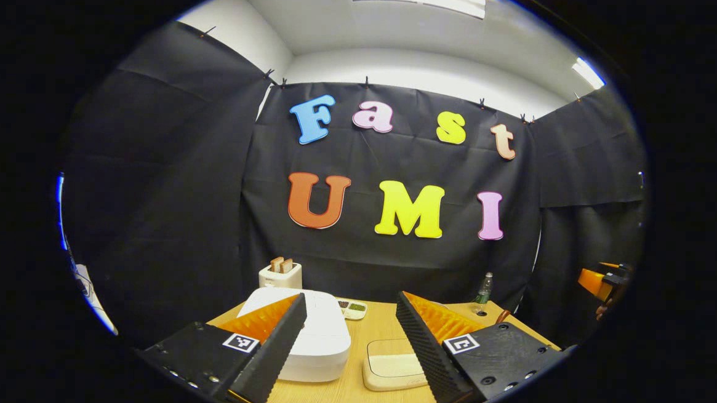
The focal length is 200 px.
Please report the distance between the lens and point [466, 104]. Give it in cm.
97.3
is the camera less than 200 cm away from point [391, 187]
Yes.
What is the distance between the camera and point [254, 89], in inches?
32.8
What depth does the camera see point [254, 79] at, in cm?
79.8
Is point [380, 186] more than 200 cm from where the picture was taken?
No.
